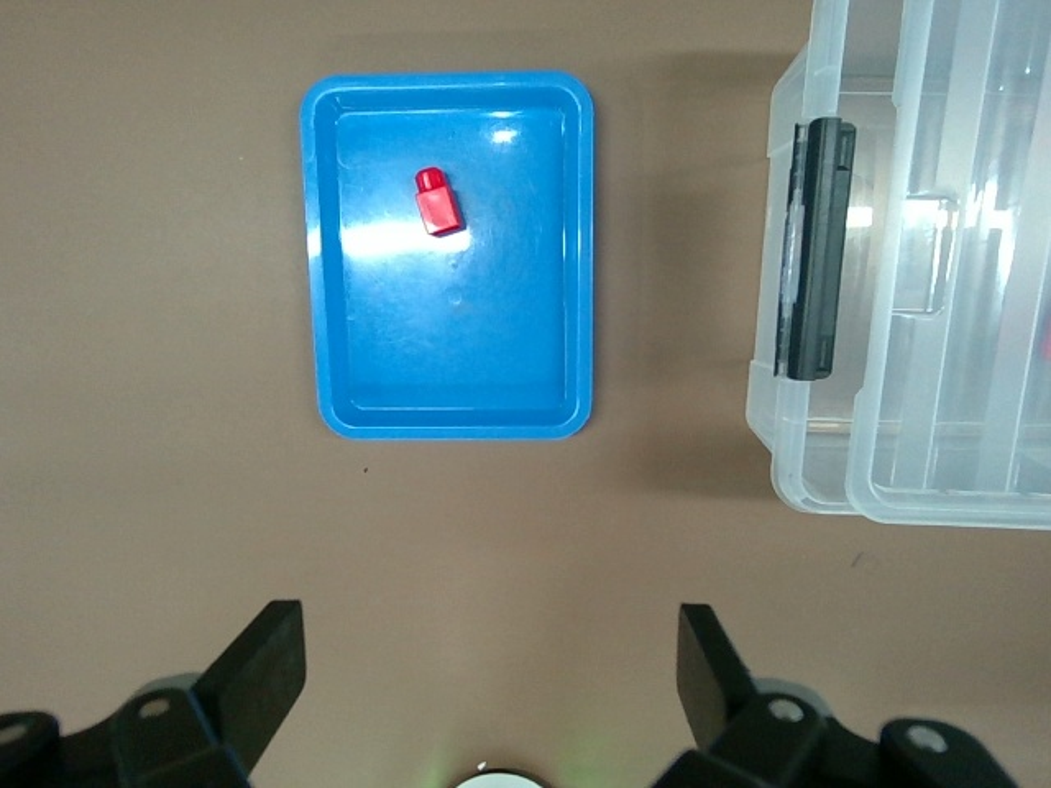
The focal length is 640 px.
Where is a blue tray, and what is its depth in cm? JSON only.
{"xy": [454, 335], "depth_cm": 62.5}
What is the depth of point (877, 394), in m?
0.466
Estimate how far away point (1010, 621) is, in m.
0.669
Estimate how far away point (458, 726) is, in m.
0.704
